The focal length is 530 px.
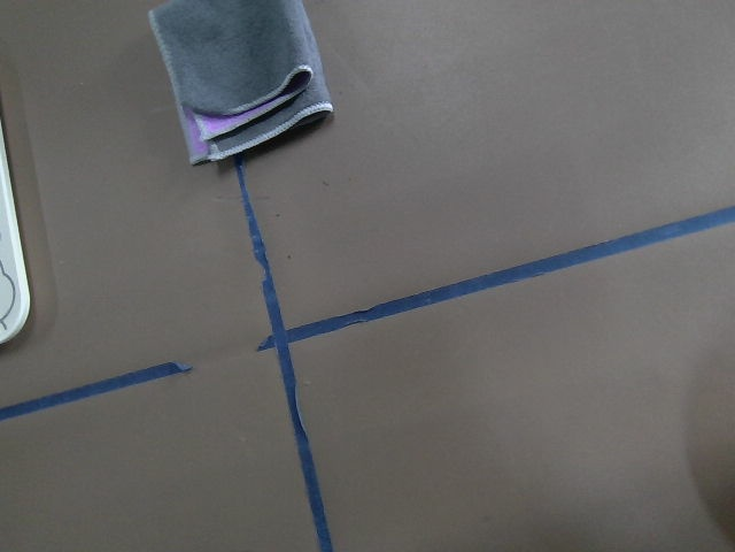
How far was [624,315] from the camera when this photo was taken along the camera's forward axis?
13.86 inches

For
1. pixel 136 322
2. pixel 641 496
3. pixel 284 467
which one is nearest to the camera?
pixel 641 496

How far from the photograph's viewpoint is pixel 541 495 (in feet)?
1.16

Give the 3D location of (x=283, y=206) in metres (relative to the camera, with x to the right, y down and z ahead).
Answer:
(-0.065, -0.052, 0.404)

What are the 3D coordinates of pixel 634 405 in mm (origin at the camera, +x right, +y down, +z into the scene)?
(173, 86, 346)

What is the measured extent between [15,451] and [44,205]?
0.664ft

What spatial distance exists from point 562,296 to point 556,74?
0.16 m

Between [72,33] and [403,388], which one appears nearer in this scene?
[403,388]

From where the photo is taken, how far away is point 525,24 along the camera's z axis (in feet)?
1.25

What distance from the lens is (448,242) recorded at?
1.240ft

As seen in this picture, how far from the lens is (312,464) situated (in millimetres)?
383

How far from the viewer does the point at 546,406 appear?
356mm

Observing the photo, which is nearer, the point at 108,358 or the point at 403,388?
the point at 403,388

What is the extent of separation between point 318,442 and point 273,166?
0.21 m

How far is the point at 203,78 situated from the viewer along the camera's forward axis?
0.41m

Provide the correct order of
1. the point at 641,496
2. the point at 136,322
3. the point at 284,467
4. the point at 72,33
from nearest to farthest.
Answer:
the point at 641,496
the point at 284,467
the point at 136,322
the point at 72,33

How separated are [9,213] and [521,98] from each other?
41.6 centimetres

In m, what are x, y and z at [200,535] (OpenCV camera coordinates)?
(-0.125, 0.194, 0.394)

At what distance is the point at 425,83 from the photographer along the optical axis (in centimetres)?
39.1

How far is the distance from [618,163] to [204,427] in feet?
1.15

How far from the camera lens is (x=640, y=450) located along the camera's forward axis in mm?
344

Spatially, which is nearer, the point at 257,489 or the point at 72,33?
the point at 257,489

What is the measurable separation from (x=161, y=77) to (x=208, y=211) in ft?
0.40
